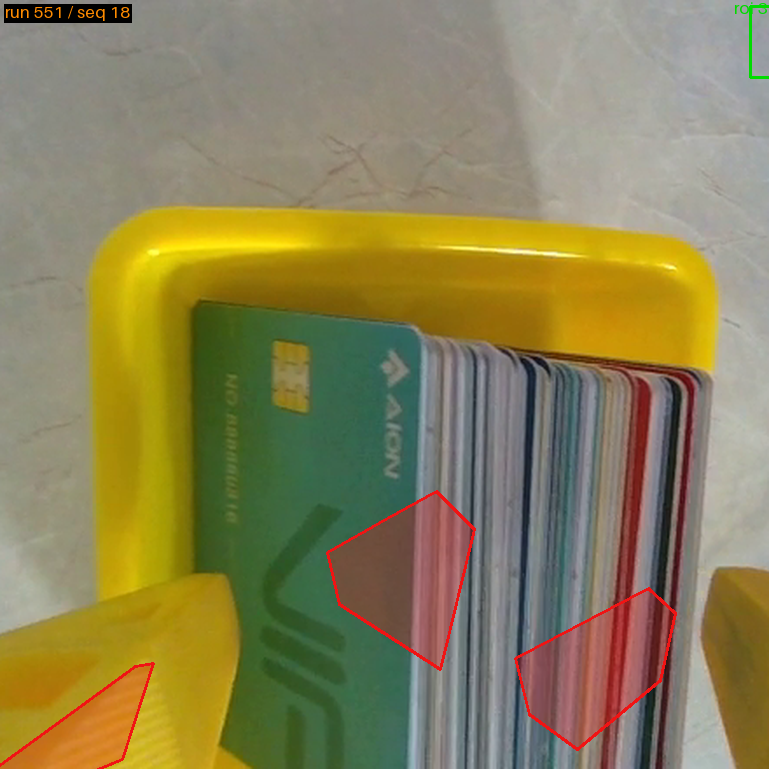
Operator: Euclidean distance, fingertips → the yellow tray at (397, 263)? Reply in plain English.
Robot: About 6.9 cm straight-line.
